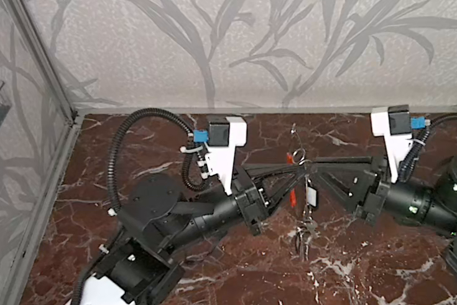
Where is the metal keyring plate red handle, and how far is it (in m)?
(300, 161), 0.612 m
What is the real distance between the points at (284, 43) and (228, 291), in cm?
59.8
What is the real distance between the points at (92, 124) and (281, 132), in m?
0.507
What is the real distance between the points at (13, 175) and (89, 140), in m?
0.203
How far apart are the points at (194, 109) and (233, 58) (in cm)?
21.8
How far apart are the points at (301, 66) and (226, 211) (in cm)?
69.3
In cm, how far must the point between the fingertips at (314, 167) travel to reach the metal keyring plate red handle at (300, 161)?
2.5
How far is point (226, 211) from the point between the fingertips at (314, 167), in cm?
13.8
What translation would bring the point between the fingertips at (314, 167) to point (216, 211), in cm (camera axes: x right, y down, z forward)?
-12.8, 5.4, -5.7
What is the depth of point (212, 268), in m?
0.952
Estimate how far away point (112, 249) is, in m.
0.568
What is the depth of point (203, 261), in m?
0.965
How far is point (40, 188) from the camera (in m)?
1.138
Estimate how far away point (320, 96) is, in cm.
125.2
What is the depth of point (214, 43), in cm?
113.1
